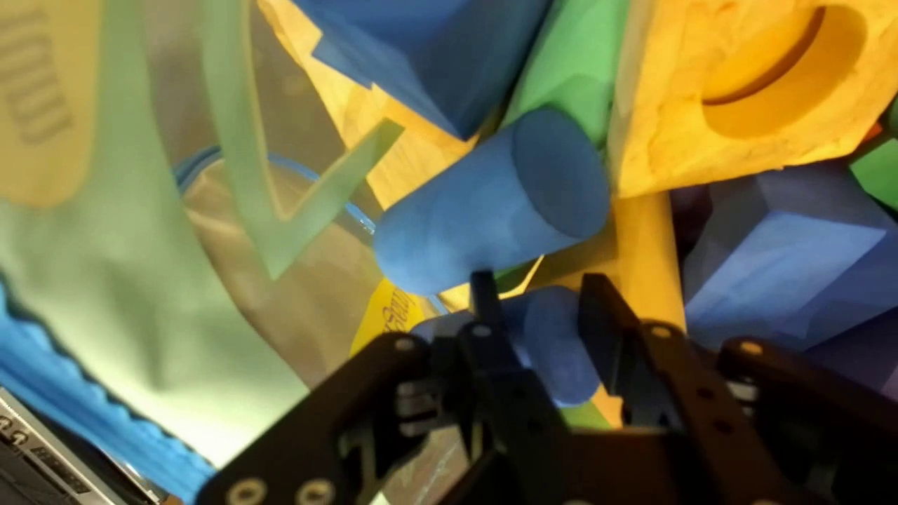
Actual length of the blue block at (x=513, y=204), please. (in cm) Approx. 7.8 centimeters.
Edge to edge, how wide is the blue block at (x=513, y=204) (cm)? Approx. 3.5 centimeters.
